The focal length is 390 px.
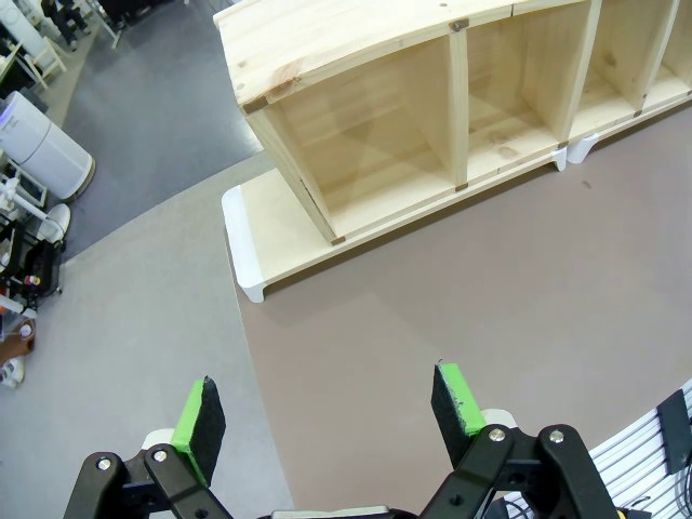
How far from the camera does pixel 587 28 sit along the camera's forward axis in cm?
32.4

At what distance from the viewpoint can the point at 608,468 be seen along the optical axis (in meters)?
0.495

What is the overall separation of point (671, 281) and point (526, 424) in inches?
12.72

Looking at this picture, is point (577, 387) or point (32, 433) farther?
point (32, 433)

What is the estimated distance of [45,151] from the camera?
6.314ft

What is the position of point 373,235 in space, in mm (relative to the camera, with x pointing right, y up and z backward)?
(39, 42, -549)

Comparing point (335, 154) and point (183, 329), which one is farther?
point (183, 329)

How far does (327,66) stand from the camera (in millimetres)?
302

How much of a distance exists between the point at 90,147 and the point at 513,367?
10.253 ft

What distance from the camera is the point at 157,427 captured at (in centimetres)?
148.9

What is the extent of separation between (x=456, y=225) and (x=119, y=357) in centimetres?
176.8

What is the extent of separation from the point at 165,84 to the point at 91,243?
131.3 centimetres

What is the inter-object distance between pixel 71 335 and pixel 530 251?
89.07 inches

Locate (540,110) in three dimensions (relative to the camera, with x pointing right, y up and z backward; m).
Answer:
(0.301, 0.239, -0.523)

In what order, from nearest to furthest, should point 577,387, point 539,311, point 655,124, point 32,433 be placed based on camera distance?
point 577,387 → point 539,311 → point 655,124 → point 32,433

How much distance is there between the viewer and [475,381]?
48.6cm

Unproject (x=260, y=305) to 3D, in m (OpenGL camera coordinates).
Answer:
(-0.135, -0.063, -0.605)

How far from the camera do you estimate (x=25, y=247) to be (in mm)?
1938

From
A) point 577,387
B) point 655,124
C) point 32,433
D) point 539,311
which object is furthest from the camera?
point 32,433

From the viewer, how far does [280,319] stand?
588 mm

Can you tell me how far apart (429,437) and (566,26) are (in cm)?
54.9

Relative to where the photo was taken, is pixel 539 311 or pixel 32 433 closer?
pixel 539 311

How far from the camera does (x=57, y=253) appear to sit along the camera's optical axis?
205.7 cm
